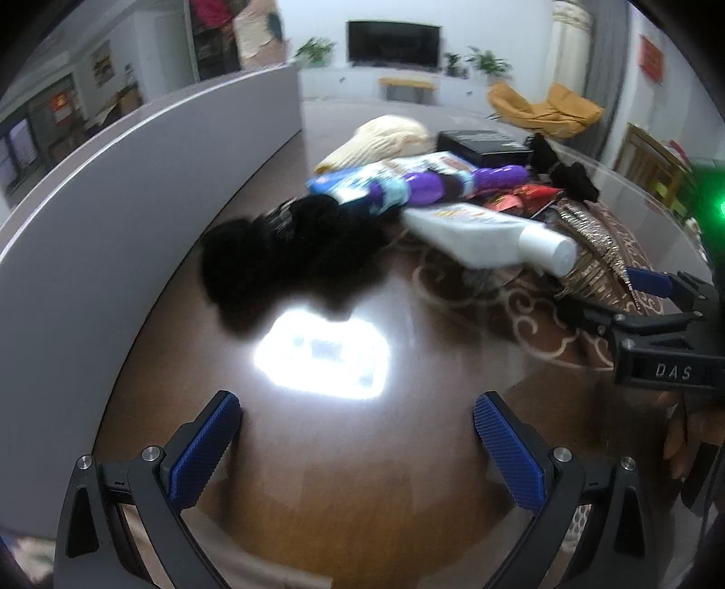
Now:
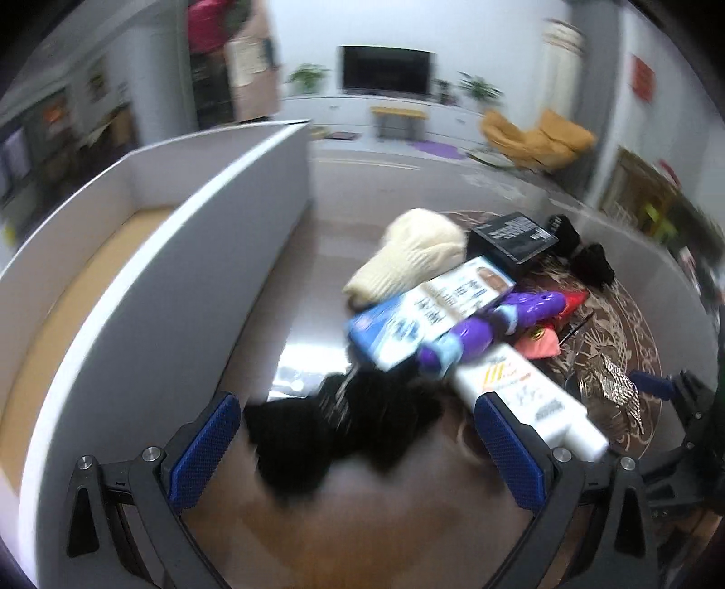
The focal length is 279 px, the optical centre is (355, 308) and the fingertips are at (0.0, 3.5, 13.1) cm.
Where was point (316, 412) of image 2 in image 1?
[262, 218]
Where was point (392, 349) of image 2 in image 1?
[345, 194]
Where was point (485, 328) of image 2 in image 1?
[436, 179]
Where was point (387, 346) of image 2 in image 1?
[340, 192]
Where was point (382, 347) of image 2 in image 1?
[335, 192]
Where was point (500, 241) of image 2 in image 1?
[465, 141]
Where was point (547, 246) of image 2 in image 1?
[517, 151]
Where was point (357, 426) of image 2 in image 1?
[300, 234]
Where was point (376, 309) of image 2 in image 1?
[336, 173]
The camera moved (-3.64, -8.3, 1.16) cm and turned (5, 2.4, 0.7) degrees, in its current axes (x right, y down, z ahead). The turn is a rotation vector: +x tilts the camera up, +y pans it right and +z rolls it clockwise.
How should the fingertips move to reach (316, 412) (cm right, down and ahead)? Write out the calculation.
In image 1: (262, 218)
Lens distortion: too large to triangulate
Depth ≈ 13.3 cm
Right of the camera ≈ -1.9 cm
Down from the camera ≈ 5.3 cm
Offset = (right, down, depth) - fingertips = (-1.9, 5.3, 13.3) - (0.0, 3.5, 13.1) = (-1.9, 1.8, 0.2) cm
If I closed now, would that point be between the fingertips? maybe
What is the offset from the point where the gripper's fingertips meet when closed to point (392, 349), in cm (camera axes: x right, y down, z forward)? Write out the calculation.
In image 1: (345, 194)
Lens distortion: small
Without the rotation = (345, 194) rotated by (-5, -2.4, -0.7) degrees = (333, 221)
Shift in y = 221 - 349 = -128 px
Pixels from centre = 221 - 308 = -87 px
Depth = (focal length · move down - pixels from centre · move ahead) / shift = (279 · (-8.3) - (-87) · 1.16) / (-128) = (-2315.7 - (-100.92)) / (-128) = -2214.78 / (-128) = 17.3 cm
Right of the camera = (x - centre x) · depth / focal length = (392 - 355) · 17.3 / 279 = 2.3 cm
Down from the camera = (y - centre y) · depth / focal length = (349 - 308) · 17.3 / 279 = 2.5 cm
Offset = (right, down, depth) - fingertips = (2.3, 2.5, 17.3) - (0.0, 3.5, 13.1) = (2.3, -1.0, 4.2) cm
If I closed now, would that point be between the fingertips? no
